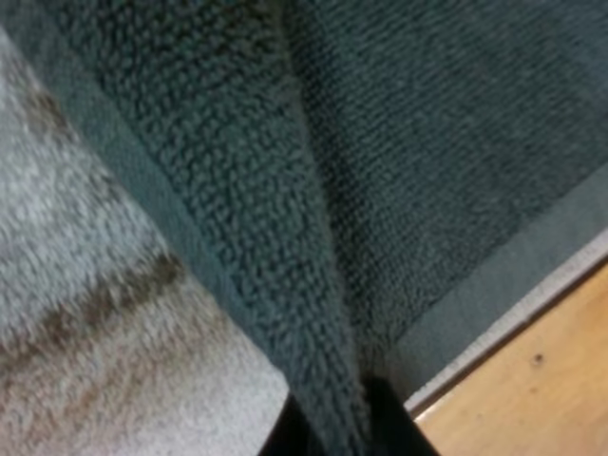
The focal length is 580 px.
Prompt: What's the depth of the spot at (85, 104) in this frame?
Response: 4.0 inches

